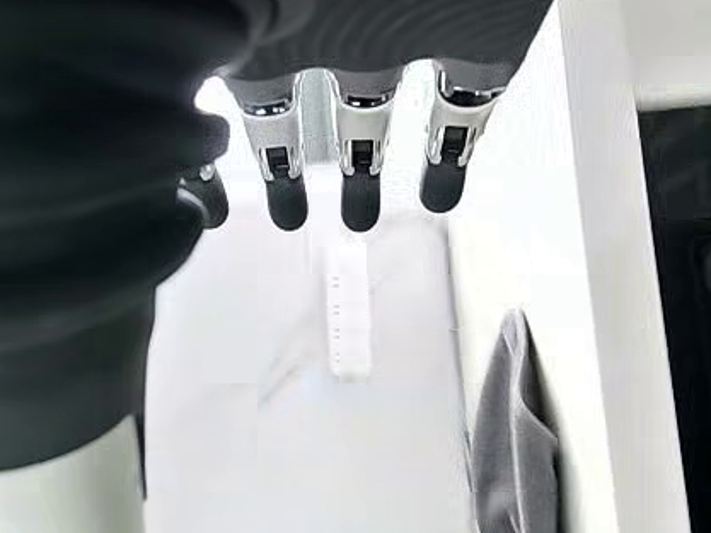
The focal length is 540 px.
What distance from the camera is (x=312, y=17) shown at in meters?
0.081

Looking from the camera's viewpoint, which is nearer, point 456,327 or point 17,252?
point 17,252

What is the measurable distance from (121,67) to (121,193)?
0.013 metres

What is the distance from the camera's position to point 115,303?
2.42 inches

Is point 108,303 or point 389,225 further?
point 389,225

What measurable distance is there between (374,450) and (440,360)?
175 millimetres

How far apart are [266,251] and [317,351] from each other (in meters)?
0.179

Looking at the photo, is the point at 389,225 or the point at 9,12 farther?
the point at 389,225

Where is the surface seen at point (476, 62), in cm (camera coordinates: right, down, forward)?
(2.2, -3.8, 10.1)

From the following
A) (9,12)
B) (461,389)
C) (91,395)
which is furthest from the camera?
(461,389)

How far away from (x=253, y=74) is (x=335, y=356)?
2.508 ft

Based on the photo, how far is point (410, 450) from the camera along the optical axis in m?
0.833

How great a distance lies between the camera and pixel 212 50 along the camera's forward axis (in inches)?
2.53

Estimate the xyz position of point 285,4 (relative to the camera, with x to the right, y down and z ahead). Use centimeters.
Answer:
(-0.9, -3.5, 7.2)

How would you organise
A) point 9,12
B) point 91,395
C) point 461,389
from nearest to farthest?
point 9,12 < point 91,395 < point 461,389

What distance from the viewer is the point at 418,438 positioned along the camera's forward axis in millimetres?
833

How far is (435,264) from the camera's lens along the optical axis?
32.96 inches

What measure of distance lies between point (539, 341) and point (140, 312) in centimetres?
40.6

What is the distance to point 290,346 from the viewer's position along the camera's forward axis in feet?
2.778

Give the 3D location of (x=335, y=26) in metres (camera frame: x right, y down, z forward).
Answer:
(-0.003, -0.037, 0.084)

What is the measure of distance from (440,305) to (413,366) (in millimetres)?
104

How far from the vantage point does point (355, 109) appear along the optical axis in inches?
5.82

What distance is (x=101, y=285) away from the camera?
0.059 m
